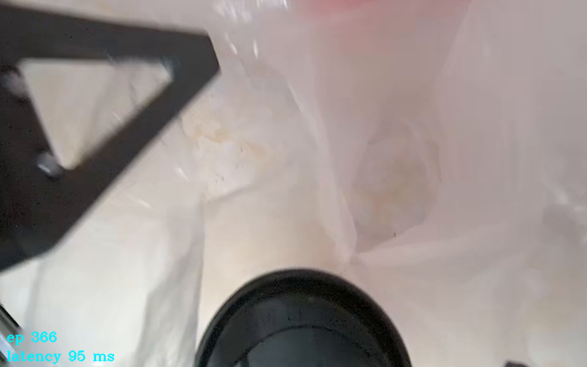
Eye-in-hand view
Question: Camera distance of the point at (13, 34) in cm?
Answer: 11.4 cm

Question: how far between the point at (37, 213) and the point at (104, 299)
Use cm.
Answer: 27.7 cm

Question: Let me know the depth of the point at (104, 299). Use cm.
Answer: 36.7 cm

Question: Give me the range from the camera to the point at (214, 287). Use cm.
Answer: 36.3 cm

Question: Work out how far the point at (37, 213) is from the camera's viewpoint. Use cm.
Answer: 11.7 cm

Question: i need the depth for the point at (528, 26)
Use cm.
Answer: 37.7 cm

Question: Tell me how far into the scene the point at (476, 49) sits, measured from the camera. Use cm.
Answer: 37.8 cm

